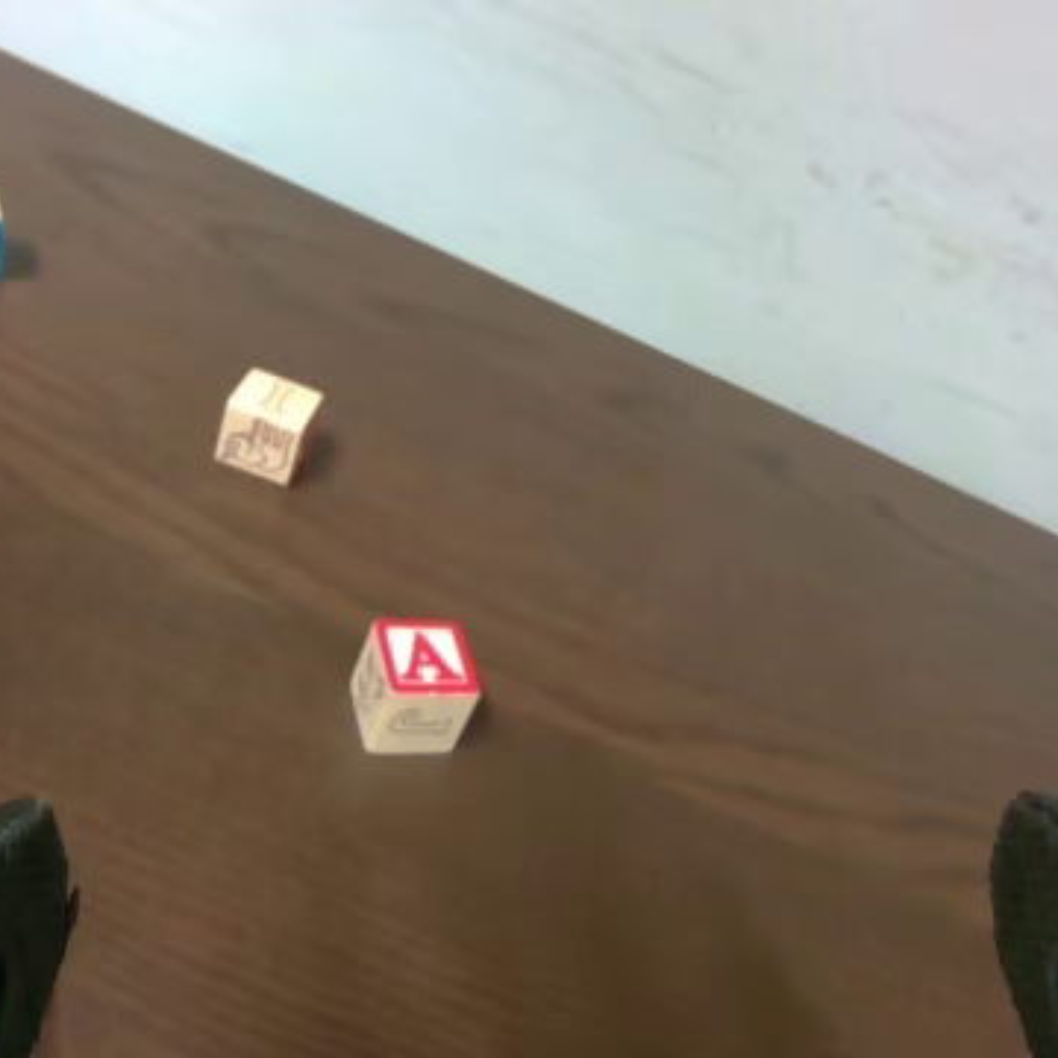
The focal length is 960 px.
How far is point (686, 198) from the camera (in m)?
0.578
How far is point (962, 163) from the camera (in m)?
0.542
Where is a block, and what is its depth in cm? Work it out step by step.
Position in the image: (415, 671)
Endpoints: (417, 621), (417, 753)
Apparent span = 753 - 621 = 132 px
True span ≈ 4.1 cm
Distance = focal length · true span / apparent span = 960 · 4.1 / 132 = 29.8 cm
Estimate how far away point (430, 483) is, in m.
0.416
